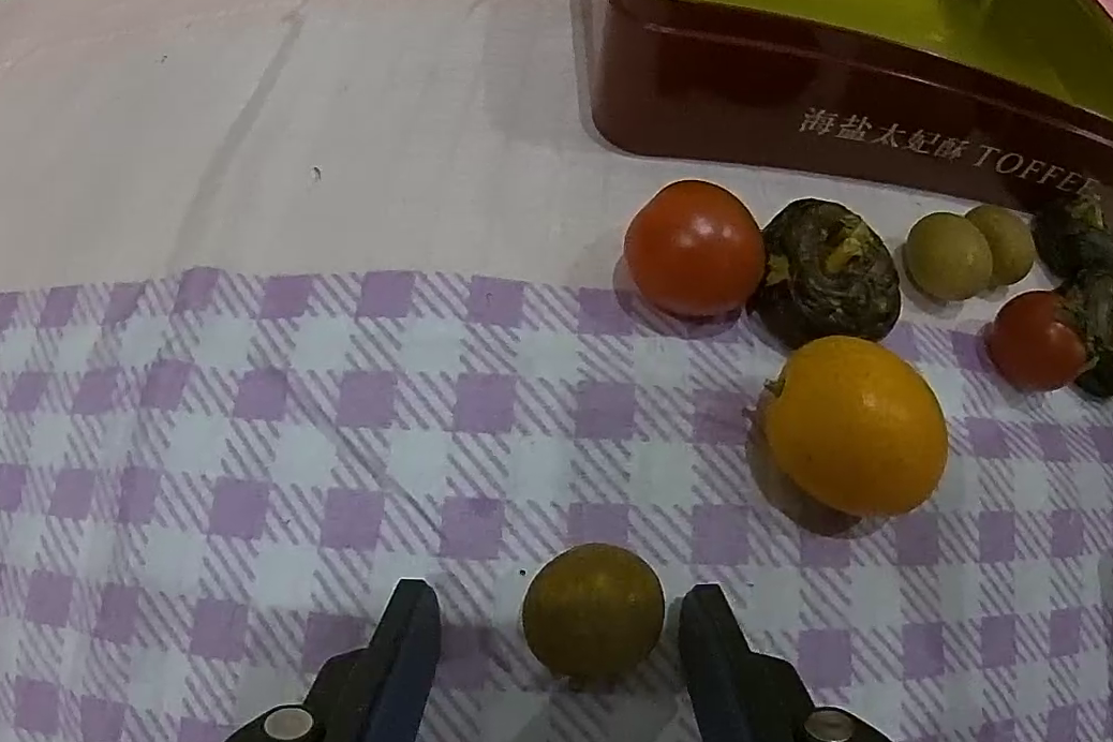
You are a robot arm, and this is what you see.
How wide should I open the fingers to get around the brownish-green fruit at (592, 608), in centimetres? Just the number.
2.5
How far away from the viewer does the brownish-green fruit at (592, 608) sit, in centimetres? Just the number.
11.3
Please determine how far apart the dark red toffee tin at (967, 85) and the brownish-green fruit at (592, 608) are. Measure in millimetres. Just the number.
163
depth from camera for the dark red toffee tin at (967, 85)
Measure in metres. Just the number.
0.134
